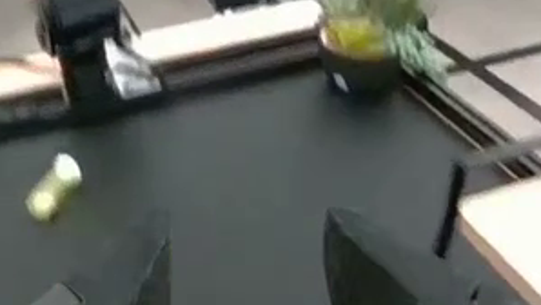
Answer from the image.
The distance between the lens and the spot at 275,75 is 75 centimeters.
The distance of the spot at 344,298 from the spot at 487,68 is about 249 centimeters.
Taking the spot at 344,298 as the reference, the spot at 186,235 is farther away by 43 centimeters.
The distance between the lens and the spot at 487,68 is 242 centimeters.
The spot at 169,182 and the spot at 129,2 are 261 centimeters apart.
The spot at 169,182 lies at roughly 58 centimeters from the camera.
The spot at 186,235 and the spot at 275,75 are 29 centimeters apart.
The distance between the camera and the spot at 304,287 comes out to 48 centimeters.
